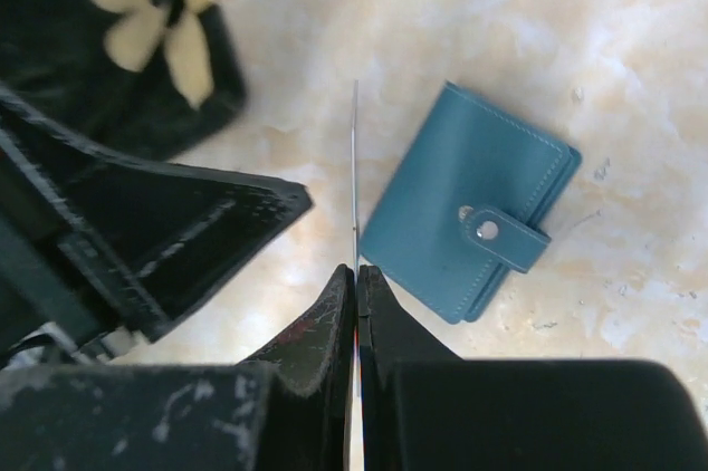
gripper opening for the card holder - 8.5 cm
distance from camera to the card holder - 24.0 cm
